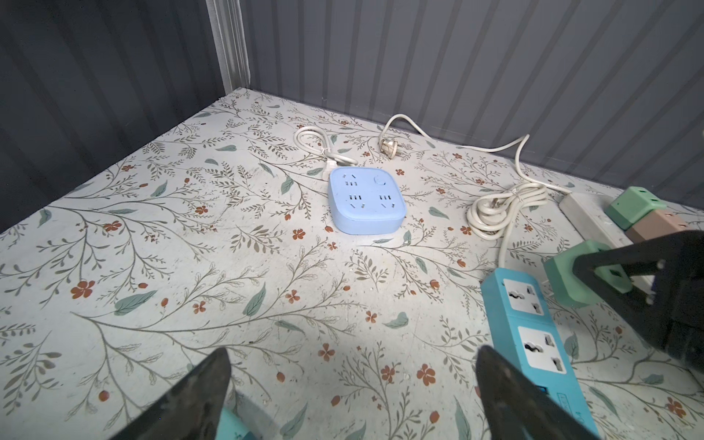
Could a small leftward step, from the camera's view, help line the gripper up with the blue power strip? no
Answer true or false: the light-blue square socket block at (367, 205) is to the right of the blue power strip. false
Treating the image as a 2D array with row 0 at the bottom, is the light-blue square socket block at (367, 205) in a higher-numbered row than the blue power strip? yes
Does a band rising from the image's bottom edge touch the light-blue square socket block at (367, 205) before it touches the blue power strip? no
